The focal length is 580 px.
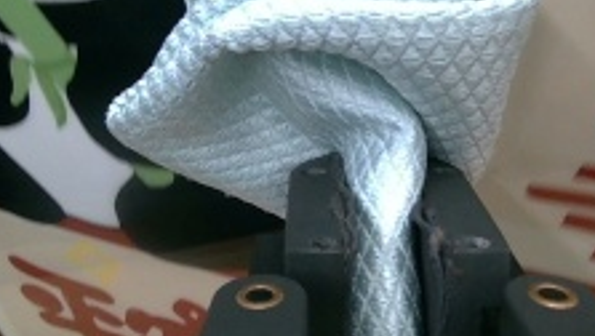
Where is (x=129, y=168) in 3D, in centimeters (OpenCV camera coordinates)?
(-4.1, 0.0, 14.3)

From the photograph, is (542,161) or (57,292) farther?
(57,292)

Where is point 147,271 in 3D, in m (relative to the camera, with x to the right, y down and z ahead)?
(-0.043, 0.030, 0.171)

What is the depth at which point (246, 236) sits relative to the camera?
135mm

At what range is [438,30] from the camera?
0.236 feet

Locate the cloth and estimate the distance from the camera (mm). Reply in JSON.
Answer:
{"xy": [334, 25], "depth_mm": 76}

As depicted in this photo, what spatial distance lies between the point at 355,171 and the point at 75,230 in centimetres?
10.9

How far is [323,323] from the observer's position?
75 millimetres

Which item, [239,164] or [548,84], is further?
[239,164]

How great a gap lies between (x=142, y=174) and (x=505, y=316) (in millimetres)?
98

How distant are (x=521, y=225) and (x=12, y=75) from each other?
11.4 centimetres

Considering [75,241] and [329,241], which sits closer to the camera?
[329,241]

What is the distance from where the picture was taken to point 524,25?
69 mm

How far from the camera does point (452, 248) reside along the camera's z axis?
0.072 meters

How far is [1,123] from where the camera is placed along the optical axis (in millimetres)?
147

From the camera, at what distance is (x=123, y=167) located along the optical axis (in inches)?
5.63

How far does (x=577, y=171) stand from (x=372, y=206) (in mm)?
39

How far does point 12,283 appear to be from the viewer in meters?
0.209
